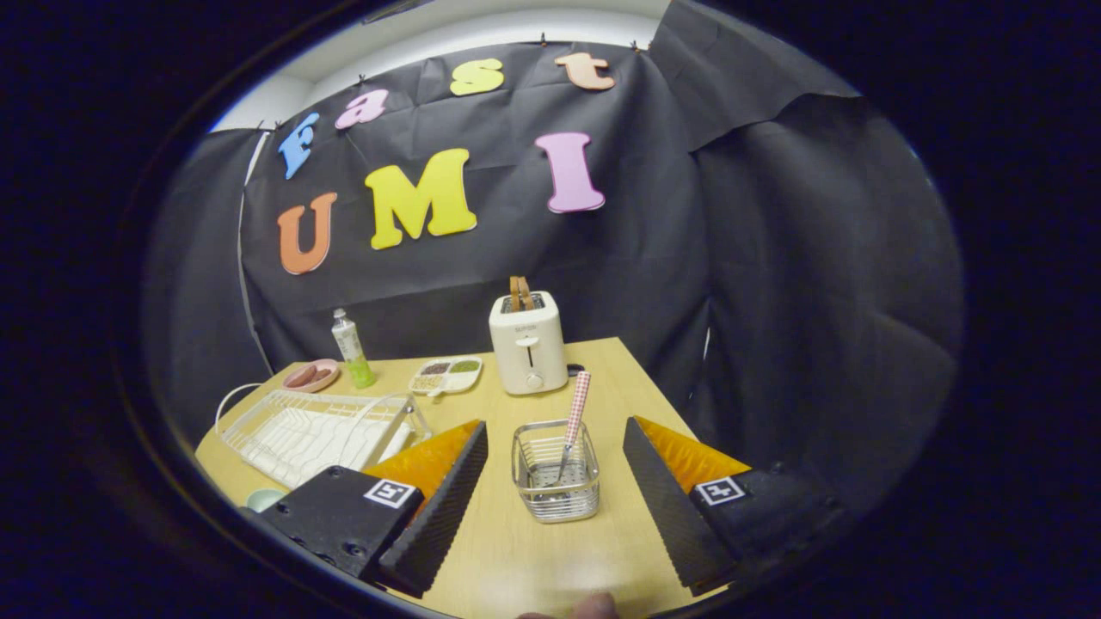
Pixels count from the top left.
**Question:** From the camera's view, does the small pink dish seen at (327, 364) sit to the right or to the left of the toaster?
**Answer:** left

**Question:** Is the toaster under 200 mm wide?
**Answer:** yes

